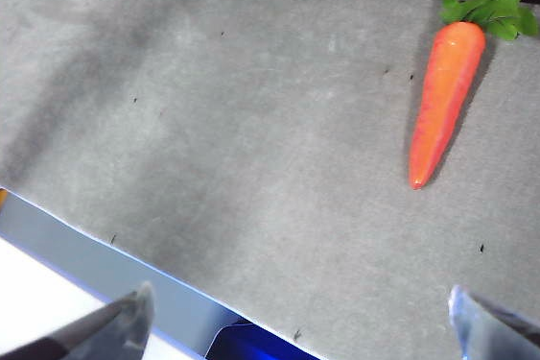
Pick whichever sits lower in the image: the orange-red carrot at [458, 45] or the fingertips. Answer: The fingertips
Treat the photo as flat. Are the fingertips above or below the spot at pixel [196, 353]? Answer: Above
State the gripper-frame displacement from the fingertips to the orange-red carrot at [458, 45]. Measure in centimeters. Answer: Right by 12.2 cm, then up by 7.3 cm, then forward by 25.5 cm
